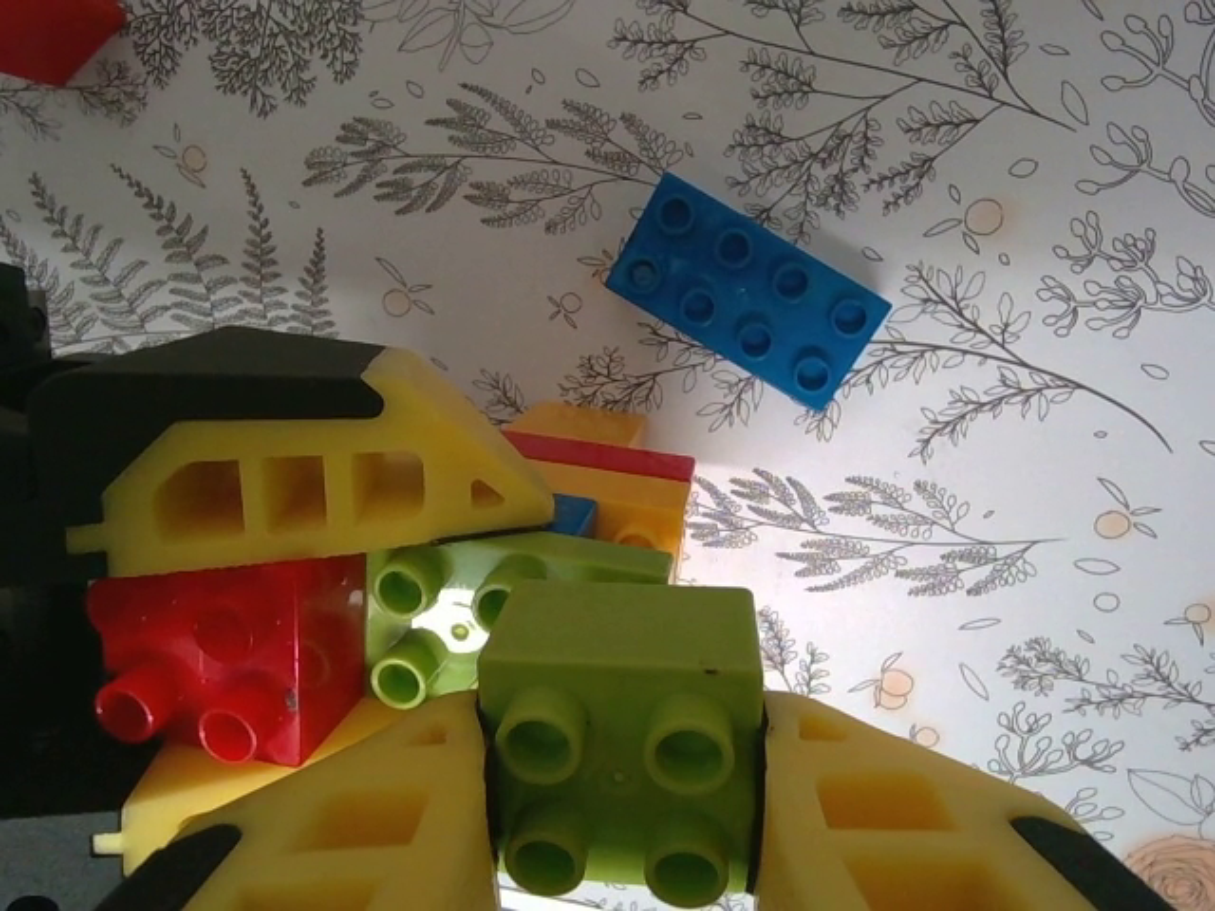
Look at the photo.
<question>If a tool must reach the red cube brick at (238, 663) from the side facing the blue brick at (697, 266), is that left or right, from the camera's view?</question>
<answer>right</answer>
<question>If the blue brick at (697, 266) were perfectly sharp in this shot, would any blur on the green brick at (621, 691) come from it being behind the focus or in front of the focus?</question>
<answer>in front of the focus</answer>
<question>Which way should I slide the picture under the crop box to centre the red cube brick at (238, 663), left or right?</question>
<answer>right</answer>
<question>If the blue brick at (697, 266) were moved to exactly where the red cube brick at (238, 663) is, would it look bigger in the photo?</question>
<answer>yes</answer>
